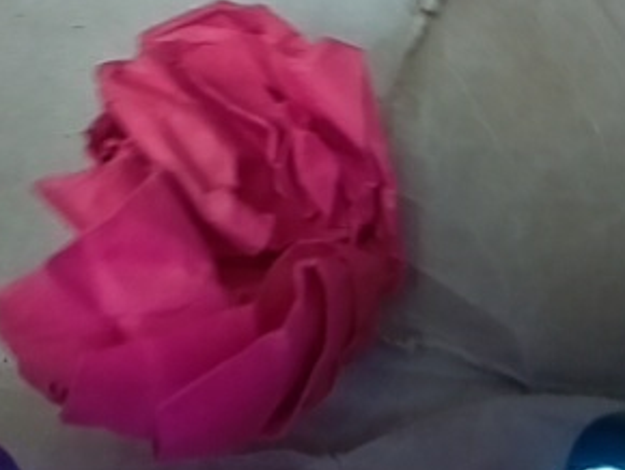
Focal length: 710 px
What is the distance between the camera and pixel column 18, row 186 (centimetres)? 12.6 cm
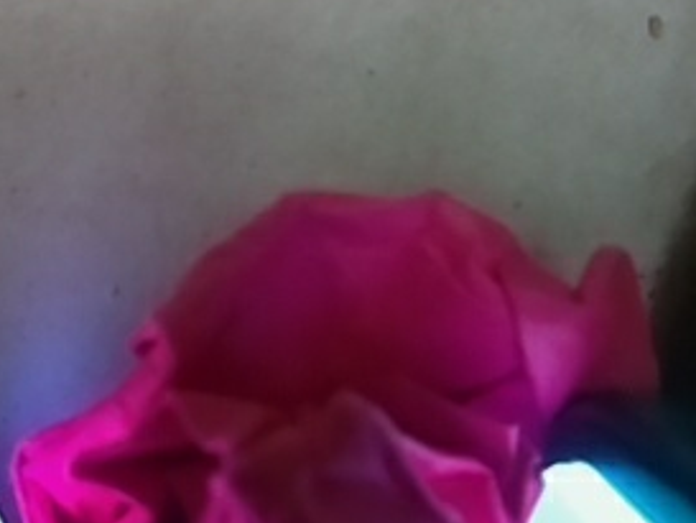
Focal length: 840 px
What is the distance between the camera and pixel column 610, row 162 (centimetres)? 7.4 cm
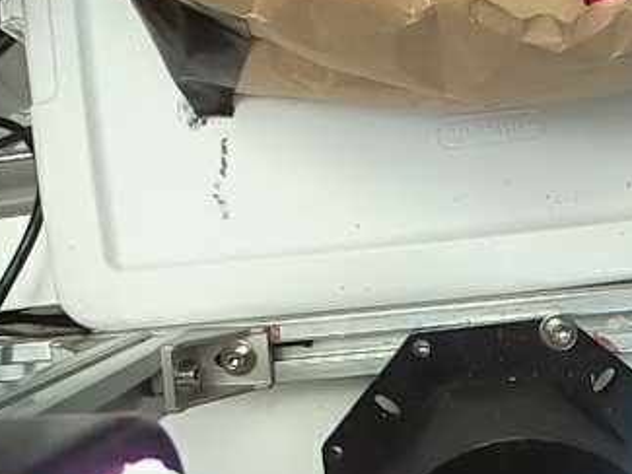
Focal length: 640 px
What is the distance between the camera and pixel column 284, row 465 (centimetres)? 30.5 cm
